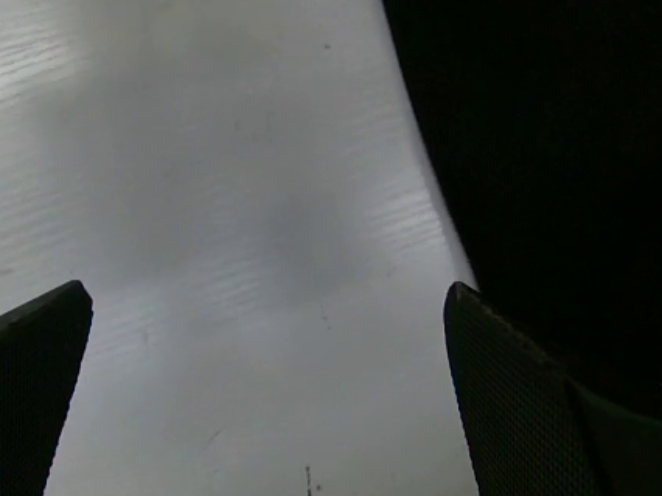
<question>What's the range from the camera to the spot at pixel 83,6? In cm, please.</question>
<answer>About 22.1 centimetres.</answer>
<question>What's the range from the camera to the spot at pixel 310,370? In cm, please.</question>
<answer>About 30.4 centimetres.</answer>
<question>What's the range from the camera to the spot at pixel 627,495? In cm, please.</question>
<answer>About 7.1 centimetres.</answer>
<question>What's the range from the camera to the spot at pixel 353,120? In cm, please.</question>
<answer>About 27.1 centimetres.</answer>
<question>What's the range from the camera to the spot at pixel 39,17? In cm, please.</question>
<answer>About 21.8 centimetres.</answer>
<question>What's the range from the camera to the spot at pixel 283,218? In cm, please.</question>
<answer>About 27.5 centimetres.</answer>
